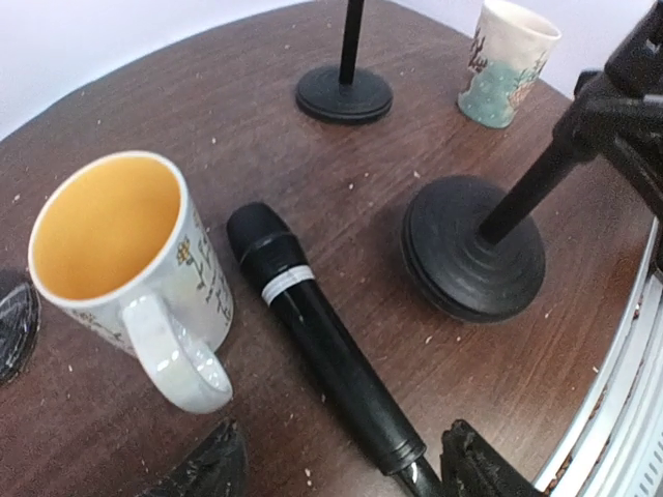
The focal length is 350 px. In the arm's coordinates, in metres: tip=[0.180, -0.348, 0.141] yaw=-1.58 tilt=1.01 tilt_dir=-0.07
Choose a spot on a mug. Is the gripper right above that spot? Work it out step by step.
Mug: pixel (122, 258)
Going straight down, the gripper lands at: (326, 452)
Gap right in the image ≈ -0.140 m
Gap up in the image ≈ 0.102 m
Image right, in the arm's axes = (cos(yaw), sin(yaw)) = (cos(-1.58), sin(-1.58)) = (-0.009, -1.000)
Image up, in the arm's axes = (-sin(yaw), cos(yaw)) = (1.000, -0.009)
Move = gap right × image right + gap up × image up = -0.140 × (-0.009, -1.000) + 0.102 × (1.000, -0.009) = (0.103, 0.139) m
New position = tip + move = (0.180, -0.348) + (0.103, 0.139) = (0.283, -0.209) m
Distance to move = √(0.103² + 0.139²) = 0.173 m
Lined up (within 0.02 m)? 0.173 ≥ 0.02, so no
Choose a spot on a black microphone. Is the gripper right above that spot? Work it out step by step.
Black microphone: pixel (267, 253)
Going straight down, the gripper lands at: (326, 452)
Gap right in the image ≈ -0.042 m
Gap up in the image ≈ 0.117 m
Image right, in the arm's axes = (cos(yaw), sin(yaw)) = (cos(-1.58), sin(-1.58)) = (-0.009, -1.000)
Image up, in the arm's axes = (-sin(yaw), cos(yaw)) = (1.000, -0.009)
Move = gap right × image right + gap up × image up = -0.042 × (-0.009, -1.000) + 0.117 × (1.000, -0.009) = (0.117, 0.041) m
New position = tip + move = (0.180, -0.348) + (0.117, 0.041) = (0.297, -0.307) m
Distance to move = √(0.117² + 0.041²) = 0.124 m
Lined up (within 0.02 m)? 0.124 ≥ 0.02, so no
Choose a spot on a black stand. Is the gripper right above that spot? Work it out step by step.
Black stand: pixel (346, 93)
Going straight down, the gripper lands at: (326, 452)
Gap right in the image ≈ 0.011 m
Gap up in the image ≈ 0.338 m
Image right, in the arm's axes = (cos(yaw), sin(yaw)) = (cos(-1.58), sin(-1.58)) = (-0.009, -1.000)
Image up, in the arm's axes = (-sin(yaw), cos(yaw)) = (1.000, -0.009)
Move = gap right × image right + gap up × image up = 0.011 × (-0.009, -1.000) + 0.338 × (1.000, -0.009) = (0.338, -0.014) m
New position = tip + move = (0.180, -0.348) + (0.338, -0.014) = (0.518, -0.362) m
Distance to move = √(0.338² + (-0.014)²) = 0.338 m
Lined up (within 0.02 m)? 0.338 ≥ 0.02, so no
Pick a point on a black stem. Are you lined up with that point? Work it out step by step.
Black stem: pixel (350, 61)
Going straight down, the gripper lands at: (326, 452)
Gap right in the image ≈ 0.012 m
Gap up in the image ≈ 0.351 m
Image right, in the arm's axes = (cos(yaw), sin(yaw)) = (cos(-1.58), sin(-1.58)) = (-0.009, -1.000)
Image up, in the arm's axes = (-sin(yaw), cos(yaw)) = (1.000, -0.009)
Move = gap right × image right + gap up × image up = 0.012 × (-0.009, -1.000) + 0.351 × (1.000, -0.009) = (0.351, -0.015) m
New position = tip + move = (0.180, -0.348) + (0.351, -0.015) = (0.531, -0.363) m
Distance to move = √(0.351² + (-0.015)²) = 0.351 m
Lined up (within 0.02 m)? 0.351 ≥ 0.02, so no
